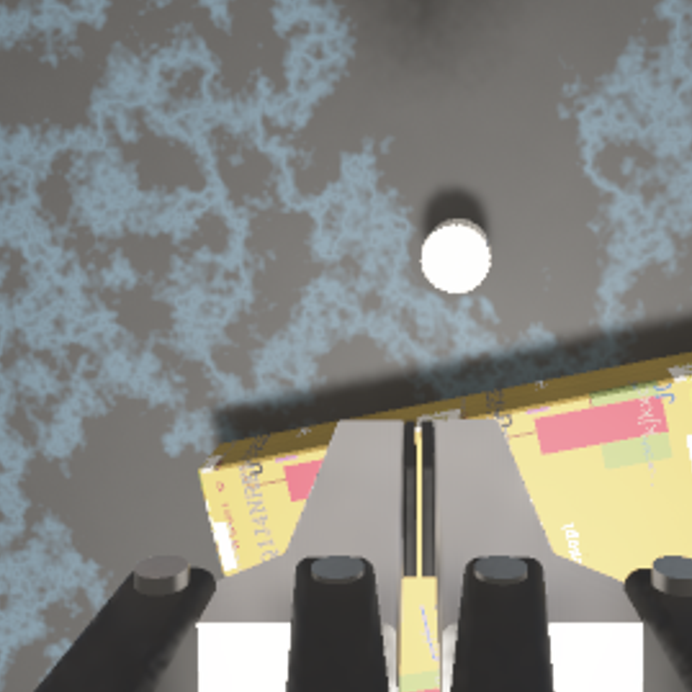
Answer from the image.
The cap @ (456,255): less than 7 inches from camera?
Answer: nope
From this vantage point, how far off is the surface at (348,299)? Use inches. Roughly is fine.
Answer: 11
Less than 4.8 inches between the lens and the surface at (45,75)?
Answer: nope
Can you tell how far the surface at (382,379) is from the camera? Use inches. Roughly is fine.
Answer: 11
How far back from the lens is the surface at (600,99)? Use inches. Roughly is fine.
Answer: 10
